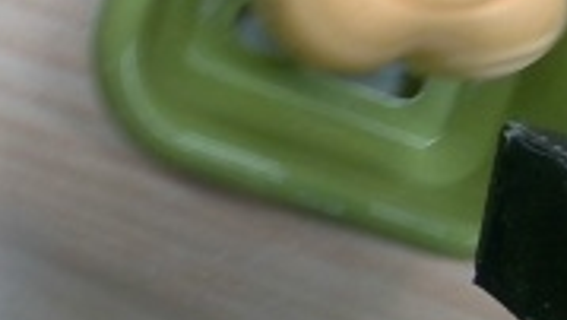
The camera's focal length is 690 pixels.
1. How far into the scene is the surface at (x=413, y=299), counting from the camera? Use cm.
Looks like 17.4 centimeters.
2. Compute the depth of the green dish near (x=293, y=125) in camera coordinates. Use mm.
It's roughly 150 millimeters from the lens.
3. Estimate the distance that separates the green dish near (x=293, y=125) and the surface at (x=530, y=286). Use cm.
About 6.7 centimeters apart.
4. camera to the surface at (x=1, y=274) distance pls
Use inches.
The surface at (x=1, y=274) sits about 5.9 inches away.
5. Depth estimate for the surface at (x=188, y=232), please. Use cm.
Its depth is about 15.9 centimeters.
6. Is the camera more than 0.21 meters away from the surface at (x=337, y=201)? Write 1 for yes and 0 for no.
0
